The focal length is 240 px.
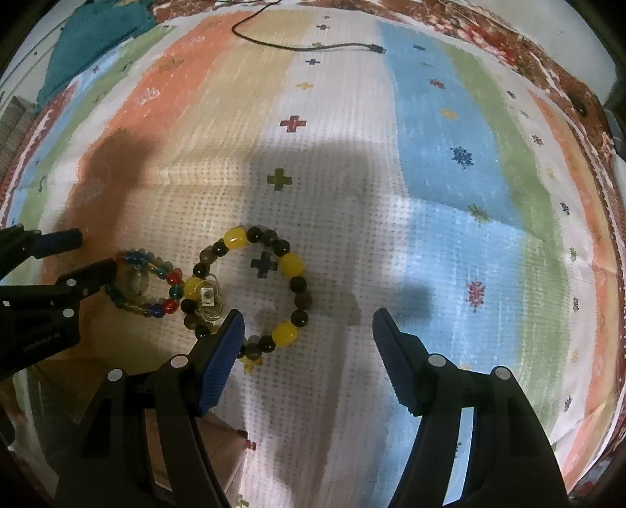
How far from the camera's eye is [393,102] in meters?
0.176

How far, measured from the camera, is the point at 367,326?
127 mm

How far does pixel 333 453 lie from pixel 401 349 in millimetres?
86

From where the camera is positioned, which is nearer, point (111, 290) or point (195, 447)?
point (195, 447)

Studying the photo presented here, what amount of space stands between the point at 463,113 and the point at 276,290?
0.820ft

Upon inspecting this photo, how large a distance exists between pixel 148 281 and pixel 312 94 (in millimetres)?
196

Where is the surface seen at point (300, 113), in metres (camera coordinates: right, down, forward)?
(-0.009, -0.114, 0.168)

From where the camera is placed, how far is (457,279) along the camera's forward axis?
0.134 m

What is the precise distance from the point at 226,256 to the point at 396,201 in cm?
11.1

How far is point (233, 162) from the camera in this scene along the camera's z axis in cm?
15.3

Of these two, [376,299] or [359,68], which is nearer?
[376,299]

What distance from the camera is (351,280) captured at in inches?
5.25

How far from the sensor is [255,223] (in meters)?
0.143

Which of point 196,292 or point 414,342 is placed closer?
point 414,342

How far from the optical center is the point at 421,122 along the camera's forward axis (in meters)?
0.171

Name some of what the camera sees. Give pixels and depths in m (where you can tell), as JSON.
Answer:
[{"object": "small ring", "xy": [207, 297]}, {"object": "multicoloured bracelet", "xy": [172, 279]}, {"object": "brown box", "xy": [219, 442], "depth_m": 0.105}, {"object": "yellow-and-dark bracelet", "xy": [292, 266]}, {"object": "black cable", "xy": [304, 49]}]

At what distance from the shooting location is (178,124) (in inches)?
6.54

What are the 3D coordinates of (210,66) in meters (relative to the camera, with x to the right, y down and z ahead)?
(-0.116, -0.215, 0.191)
